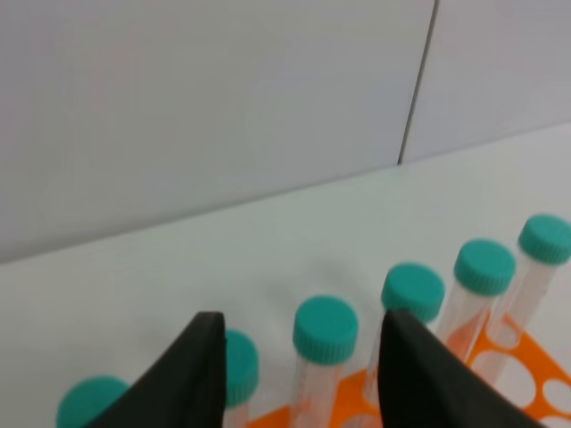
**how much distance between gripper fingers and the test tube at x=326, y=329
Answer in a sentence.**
From the end effector fingertips to the test tube at x=326, y=329 it is 51mm.

